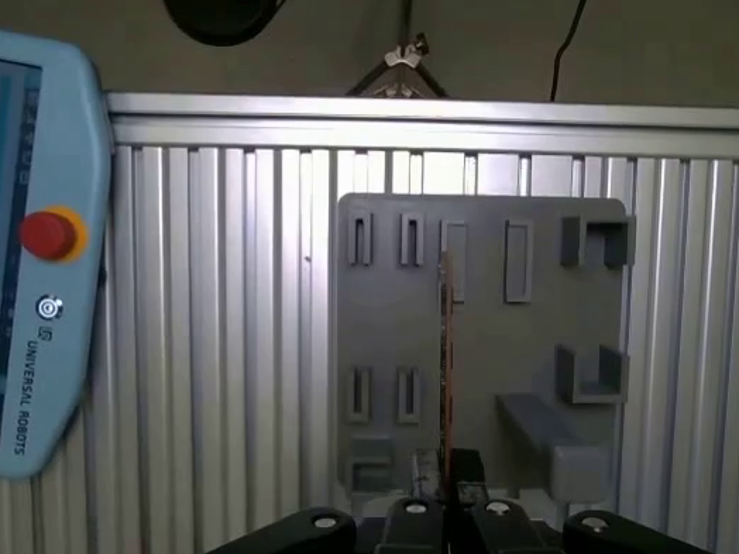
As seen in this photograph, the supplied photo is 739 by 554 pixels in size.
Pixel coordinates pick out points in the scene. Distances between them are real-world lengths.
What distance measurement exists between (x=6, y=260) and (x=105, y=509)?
19.2cm

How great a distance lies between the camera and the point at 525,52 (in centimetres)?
119.2

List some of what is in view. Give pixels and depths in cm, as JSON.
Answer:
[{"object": "teach pendant", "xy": [10, 250], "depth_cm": 37.9}, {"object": "grey plastic tray", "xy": [480, 417], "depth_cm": 40.3}]

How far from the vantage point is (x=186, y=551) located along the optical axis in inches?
16.30

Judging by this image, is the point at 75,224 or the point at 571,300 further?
the point at 571,300

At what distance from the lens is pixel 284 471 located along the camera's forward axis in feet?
1.356

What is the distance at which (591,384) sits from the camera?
390mm

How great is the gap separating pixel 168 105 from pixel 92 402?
0.222 m

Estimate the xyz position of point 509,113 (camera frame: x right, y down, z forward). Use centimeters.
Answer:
(10.1, -11.7, 39.8)

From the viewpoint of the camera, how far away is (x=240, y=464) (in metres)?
0.412

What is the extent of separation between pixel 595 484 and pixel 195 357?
0.284 m

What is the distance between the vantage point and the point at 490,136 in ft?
1.312

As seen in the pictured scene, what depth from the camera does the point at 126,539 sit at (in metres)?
0.416

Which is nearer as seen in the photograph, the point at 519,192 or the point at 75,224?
the point at 75,224

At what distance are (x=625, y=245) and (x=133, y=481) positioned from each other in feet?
1.276

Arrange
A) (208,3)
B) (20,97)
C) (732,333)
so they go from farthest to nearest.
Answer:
(208,3) > (732,333) > (20,97)

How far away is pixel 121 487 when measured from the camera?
41.4 centimetres

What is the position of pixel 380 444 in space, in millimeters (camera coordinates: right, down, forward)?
(8, 120, 393)
